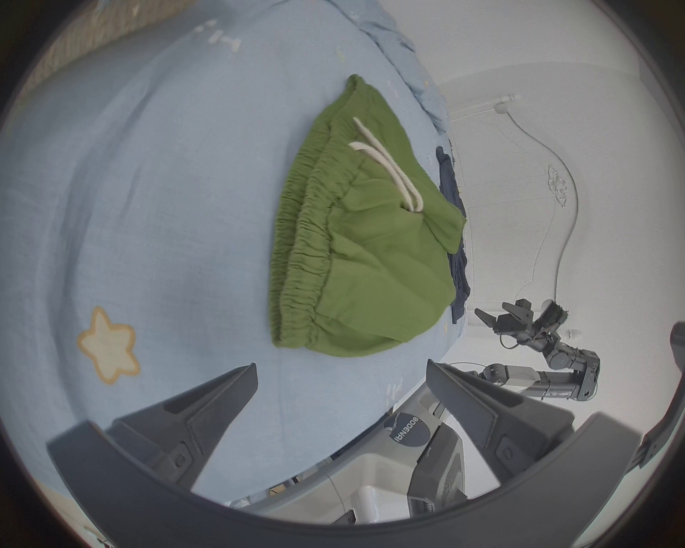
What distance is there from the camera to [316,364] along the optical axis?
0.476 feet

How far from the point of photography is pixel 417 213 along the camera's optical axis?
0.686 feet

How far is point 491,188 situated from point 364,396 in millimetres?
1117

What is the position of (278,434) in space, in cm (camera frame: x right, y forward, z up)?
(-4.9, 11.0, -12.3)

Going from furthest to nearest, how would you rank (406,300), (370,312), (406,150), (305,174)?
(406,150) > (406,300) > (370,312) > (305,174)

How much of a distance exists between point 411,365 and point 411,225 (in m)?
0.238

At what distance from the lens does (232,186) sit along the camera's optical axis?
4.02 inches

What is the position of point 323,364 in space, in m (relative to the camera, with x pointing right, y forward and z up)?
(-0.016, 0.151, -0.078)

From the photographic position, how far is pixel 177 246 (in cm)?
7.9

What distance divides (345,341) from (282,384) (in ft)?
0.208

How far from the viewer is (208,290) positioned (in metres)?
0.092

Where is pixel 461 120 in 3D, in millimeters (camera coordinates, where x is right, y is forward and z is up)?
(786, 861, 1015)

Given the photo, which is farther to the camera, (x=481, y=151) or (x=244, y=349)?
(x=481, y=151)

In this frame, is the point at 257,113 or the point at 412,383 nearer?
the point at 257,113

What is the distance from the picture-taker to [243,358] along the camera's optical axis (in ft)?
0.338

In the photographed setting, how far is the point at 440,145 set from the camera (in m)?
0.642

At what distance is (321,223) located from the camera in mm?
127

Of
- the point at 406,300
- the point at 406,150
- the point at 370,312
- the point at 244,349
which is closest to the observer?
the point at 244,349

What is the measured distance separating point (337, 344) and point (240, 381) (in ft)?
0.295

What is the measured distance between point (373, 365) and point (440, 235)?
334mm

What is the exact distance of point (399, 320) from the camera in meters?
0.193

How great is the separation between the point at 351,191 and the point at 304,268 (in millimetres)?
73

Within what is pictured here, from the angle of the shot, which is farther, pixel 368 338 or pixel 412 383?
pixel 412 383
